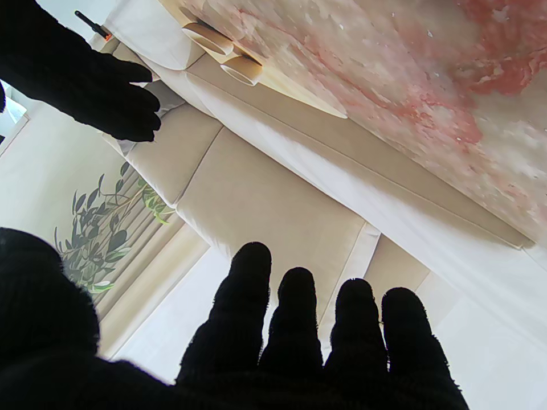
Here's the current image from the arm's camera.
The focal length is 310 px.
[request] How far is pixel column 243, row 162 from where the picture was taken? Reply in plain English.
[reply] Somewhere near 655 mm.
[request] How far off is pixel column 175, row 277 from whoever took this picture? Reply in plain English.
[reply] Roughly 612 mm from the viewpoint.
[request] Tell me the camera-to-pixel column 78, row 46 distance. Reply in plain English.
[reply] It's roughly 269 mm from the lens.
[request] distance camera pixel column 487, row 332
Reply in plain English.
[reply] Roughly 435 mm from the viewpoint.
